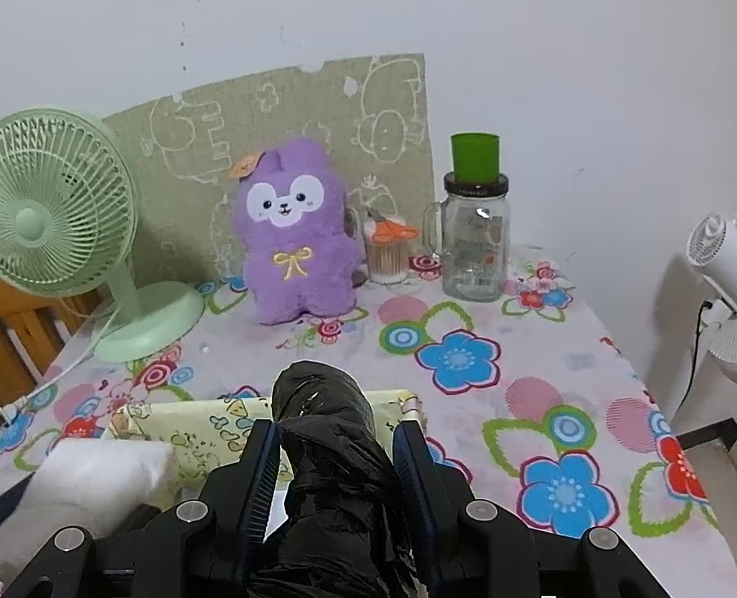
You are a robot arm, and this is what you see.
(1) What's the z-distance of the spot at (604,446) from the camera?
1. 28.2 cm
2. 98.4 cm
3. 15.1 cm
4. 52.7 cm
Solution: 1
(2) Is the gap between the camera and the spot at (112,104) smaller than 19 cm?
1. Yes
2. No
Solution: 2
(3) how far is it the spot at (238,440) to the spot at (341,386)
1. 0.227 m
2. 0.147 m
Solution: 2
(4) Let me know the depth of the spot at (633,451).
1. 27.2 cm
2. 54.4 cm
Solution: 1
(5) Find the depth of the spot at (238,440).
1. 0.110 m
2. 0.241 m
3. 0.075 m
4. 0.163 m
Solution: 2
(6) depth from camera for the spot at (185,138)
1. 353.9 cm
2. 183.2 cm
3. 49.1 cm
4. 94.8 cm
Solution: 3
